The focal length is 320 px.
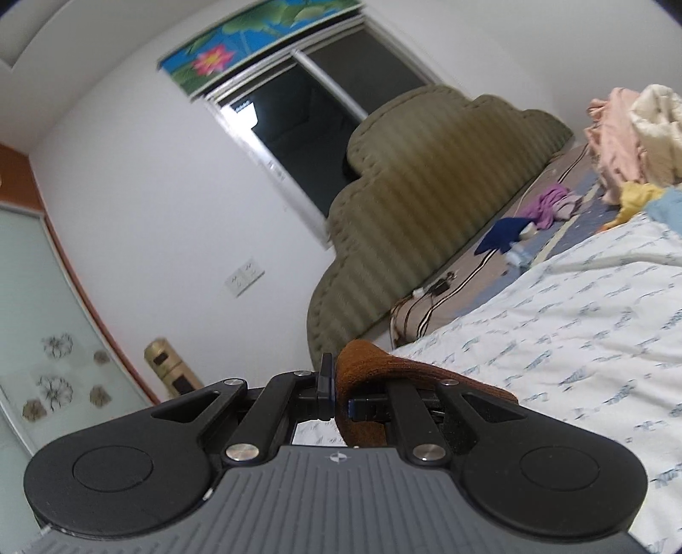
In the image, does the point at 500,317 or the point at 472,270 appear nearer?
the point at 500,317

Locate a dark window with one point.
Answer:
(299,128)

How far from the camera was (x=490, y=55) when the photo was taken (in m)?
1.487

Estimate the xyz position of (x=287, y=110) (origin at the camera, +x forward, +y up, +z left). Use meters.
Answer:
(1.459, 0.918, 0.287)

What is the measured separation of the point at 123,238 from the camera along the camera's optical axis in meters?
1.283

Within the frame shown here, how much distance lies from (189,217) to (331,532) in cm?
152.2

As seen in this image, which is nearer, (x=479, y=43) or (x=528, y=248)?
(x=528, y=248)

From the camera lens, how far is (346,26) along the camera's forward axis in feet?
4.543

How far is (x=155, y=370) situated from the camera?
3.612 feet

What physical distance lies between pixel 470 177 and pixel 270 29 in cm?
138.4

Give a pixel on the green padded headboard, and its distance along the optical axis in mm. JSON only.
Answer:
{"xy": [426, 192], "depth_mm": 1403}

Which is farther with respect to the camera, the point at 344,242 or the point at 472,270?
the point at 344,242

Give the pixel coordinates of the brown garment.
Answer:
(367, 371)

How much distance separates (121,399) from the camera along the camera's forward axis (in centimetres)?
109.4

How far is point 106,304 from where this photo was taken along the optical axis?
1.271m

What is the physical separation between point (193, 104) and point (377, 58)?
1.035m

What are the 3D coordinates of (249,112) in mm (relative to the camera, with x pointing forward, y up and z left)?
(1428, 904, 486)

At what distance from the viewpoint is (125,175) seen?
4.188ft

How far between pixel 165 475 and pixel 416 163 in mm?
1535

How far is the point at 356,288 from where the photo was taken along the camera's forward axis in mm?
1369
